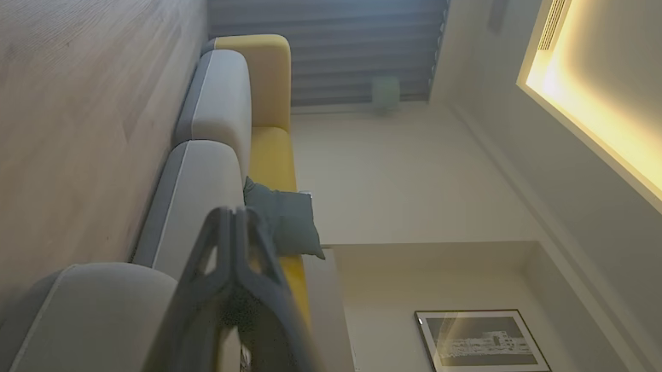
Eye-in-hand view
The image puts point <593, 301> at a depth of 8.3 feet.
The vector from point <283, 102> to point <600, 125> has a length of 6.3 feet.
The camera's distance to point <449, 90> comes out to 12.6 feet.
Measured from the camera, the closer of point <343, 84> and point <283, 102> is point <283, 102>.
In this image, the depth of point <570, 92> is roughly 9.7 feet.
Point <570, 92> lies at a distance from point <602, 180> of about 2.2 feet.
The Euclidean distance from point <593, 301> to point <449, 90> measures 6.6 feet.
